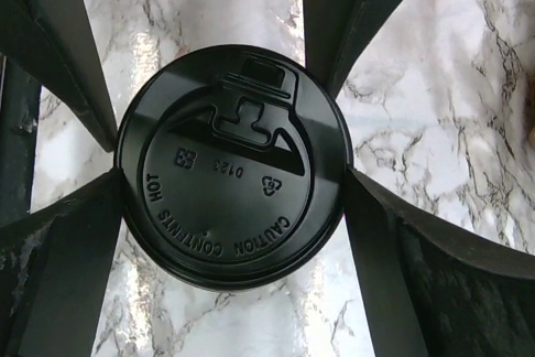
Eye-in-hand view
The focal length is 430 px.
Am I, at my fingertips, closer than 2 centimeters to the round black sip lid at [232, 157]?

yes

